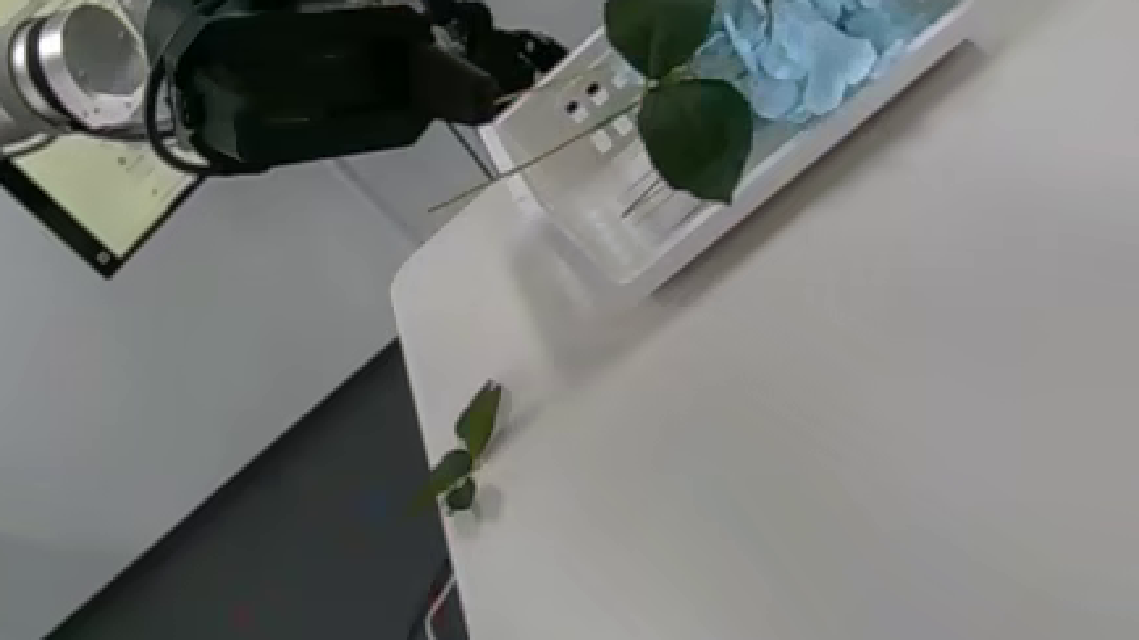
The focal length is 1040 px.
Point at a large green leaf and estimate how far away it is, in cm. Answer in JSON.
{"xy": [657, 30], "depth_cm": 75.7}
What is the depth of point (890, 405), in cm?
58.1
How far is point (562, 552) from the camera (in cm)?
68.2
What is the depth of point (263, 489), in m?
2.776
